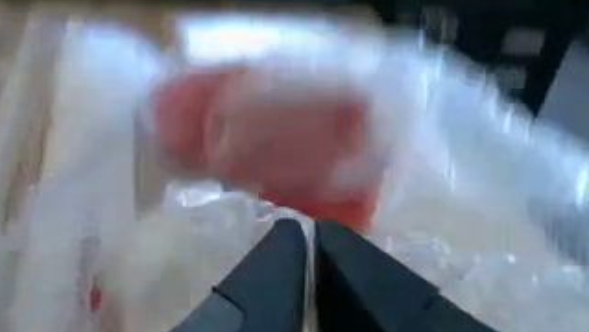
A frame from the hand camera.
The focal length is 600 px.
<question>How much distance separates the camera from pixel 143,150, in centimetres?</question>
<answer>About 37 cm</answer>
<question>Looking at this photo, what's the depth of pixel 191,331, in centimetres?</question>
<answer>About 7 cm</answer>
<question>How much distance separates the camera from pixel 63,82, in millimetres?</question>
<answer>About 425 mm</answer>
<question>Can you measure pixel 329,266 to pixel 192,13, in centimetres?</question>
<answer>About 51 cm</answer>
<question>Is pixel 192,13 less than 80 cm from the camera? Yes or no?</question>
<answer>Yes</answer>
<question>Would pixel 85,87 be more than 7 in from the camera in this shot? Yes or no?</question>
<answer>Yes</answer>
